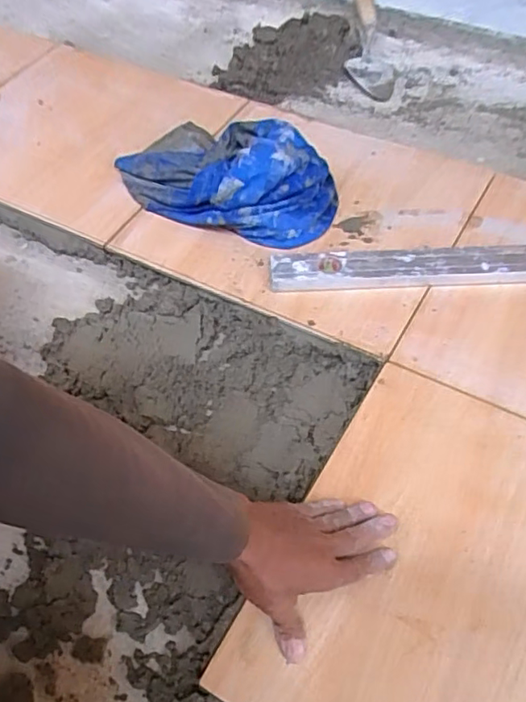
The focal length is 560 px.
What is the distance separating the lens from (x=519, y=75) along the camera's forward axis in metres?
1.13

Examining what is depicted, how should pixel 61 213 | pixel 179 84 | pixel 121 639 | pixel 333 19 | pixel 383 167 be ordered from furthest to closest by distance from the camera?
pixel 333 19
pixel 179 84
pixel 383 167
pixel 61 213
pixel 121 639

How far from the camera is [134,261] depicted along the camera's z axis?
0.77m

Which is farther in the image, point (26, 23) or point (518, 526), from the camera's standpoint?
point (26, 23)

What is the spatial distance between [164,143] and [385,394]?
1.776 feet

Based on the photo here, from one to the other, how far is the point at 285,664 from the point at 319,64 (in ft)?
3.33

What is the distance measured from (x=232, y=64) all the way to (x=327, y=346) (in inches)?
27.50

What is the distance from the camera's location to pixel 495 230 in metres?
0.82

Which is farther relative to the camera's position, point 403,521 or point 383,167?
point 383,167

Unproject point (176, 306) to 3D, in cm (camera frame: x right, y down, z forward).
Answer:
(-11.1, -4.9, 71.2)

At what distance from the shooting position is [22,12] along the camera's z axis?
1308 millimetres

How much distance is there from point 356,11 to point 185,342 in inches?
32.20

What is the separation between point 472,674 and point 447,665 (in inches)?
0.78

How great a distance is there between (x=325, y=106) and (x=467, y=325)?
55.2 centimetres

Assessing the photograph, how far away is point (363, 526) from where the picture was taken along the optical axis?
0.51 m

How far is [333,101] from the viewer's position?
1072mm

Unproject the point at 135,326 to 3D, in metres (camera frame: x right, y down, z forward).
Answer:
(-0.160, -0.025, 0.693)

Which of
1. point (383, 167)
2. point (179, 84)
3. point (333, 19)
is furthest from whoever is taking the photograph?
point (333, 19)

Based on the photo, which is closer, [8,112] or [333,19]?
[8,112]

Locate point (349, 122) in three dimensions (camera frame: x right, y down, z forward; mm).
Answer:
(136, -372, 1059)

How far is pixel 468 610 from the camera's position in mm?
483

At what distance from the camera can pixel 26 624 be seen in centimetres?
47.0

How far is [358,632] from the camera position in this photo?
0.46 metres
